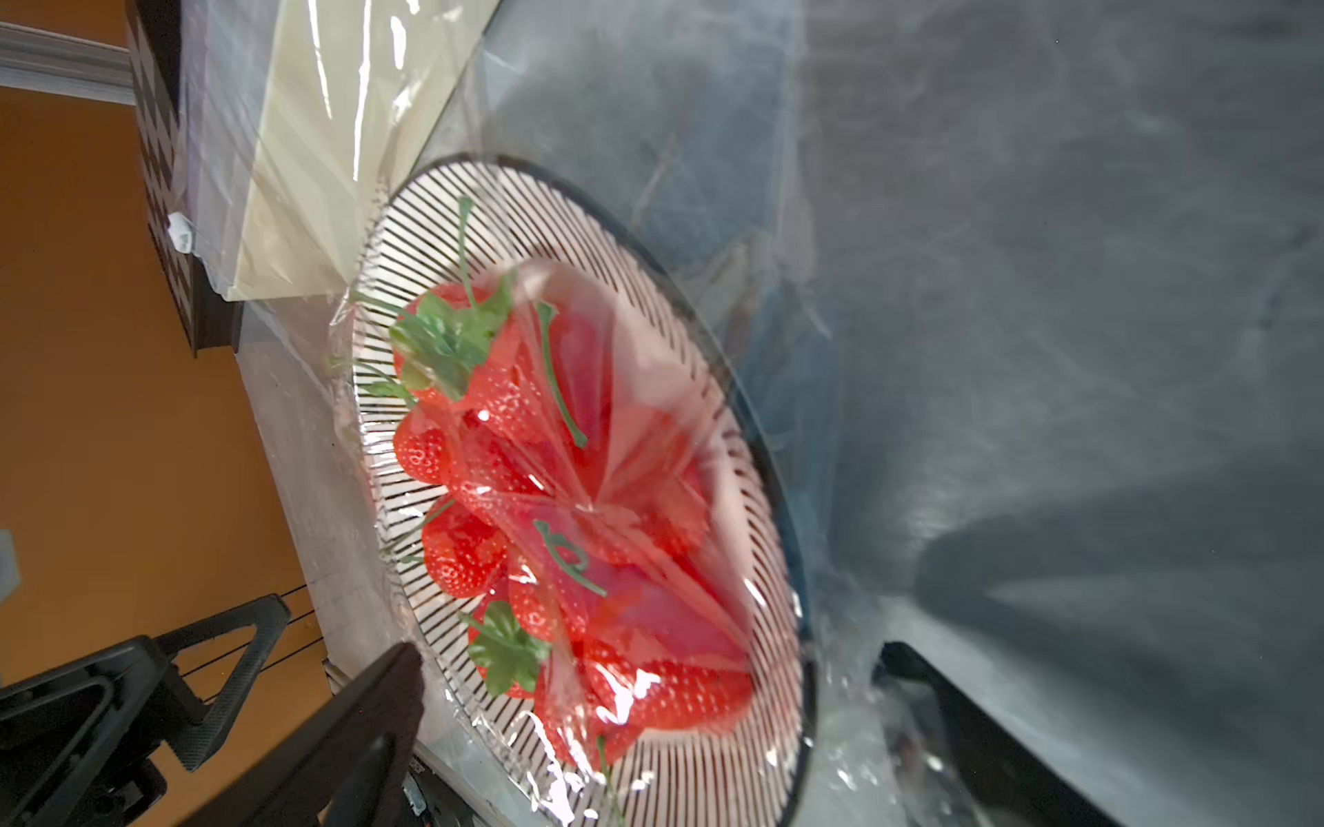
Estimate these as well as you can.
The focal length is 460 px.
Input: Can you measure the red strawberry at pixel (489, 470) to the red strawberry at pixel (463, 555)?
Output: 55 mm.
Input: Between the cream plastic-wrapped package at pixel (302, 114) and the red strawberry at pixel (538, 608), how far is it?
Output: 174 mm.
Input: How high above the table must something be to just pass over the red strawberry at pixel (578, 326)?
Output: 36 mm.
